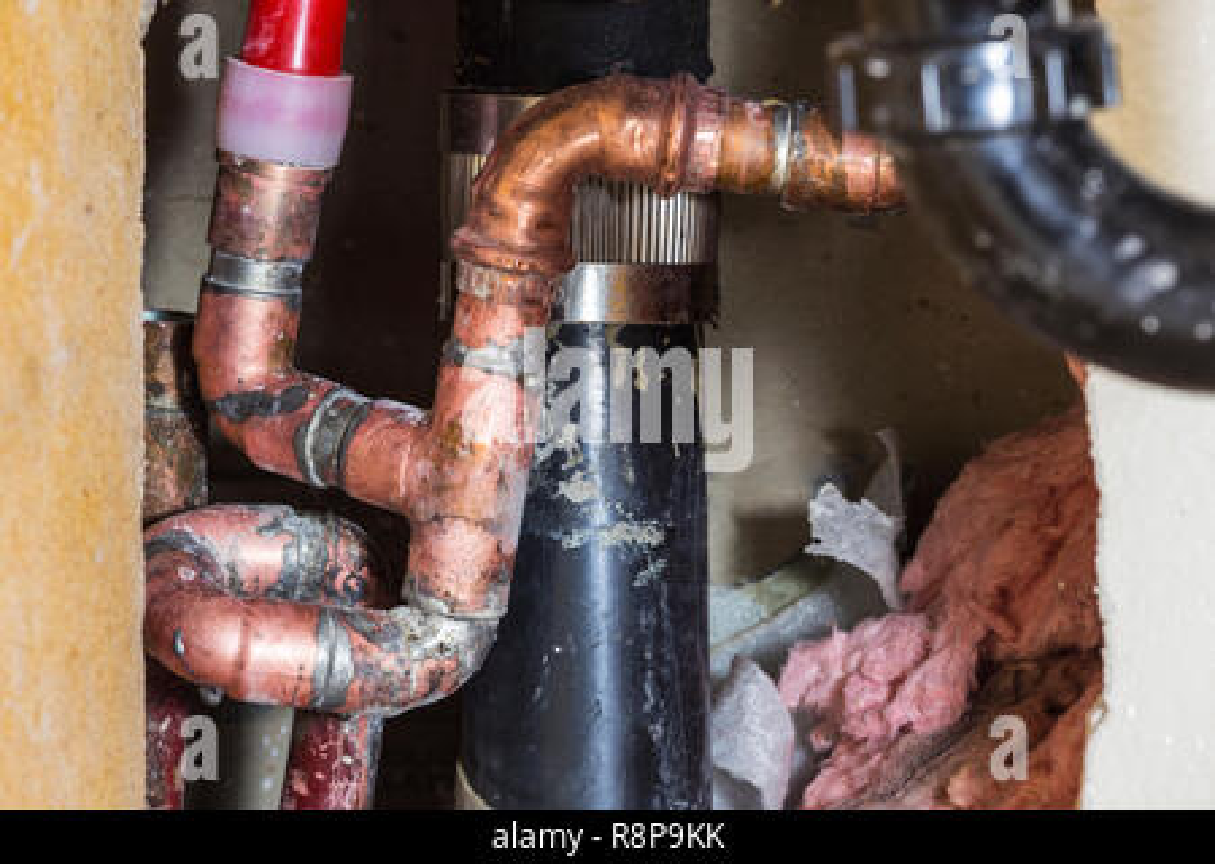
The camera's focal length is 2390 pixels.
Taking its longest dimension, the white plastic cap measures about 23 mm.
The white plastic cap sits 423 mm from the camera.
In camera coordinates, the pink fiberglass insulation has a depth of 485 mm.
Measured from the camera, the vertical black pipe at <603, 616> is 455 mm away.
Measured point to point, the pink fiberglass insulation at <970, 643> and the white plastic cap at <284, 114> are 175 mm apart.
